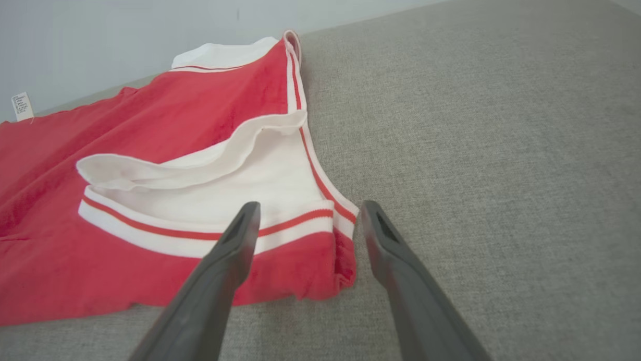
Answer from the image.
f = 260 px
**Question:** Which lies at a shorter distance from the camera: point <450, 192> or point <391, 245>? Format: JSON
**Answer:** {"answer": "point <391, 245>"}

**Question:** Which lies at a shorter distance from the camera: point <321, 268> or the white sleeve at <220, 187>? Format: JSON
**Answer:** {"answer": "point <321, 268>"}

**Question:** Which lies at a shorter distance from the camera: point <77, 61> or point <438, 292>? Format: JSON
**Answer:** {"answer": "point <438, 292>"}

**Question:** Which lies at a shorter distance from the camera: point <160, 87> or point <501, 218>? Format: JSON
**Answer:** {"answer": "point <501, 218>"}

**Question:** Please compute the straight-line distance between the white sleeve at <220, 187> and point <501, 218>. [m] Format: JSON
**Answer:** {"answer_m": 0.141}

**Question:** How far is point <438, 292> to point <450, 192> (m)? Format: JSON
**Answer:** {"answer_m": 0.069}

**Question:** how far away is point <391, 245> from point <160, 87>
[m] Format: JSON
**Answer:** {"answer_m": 0.250}

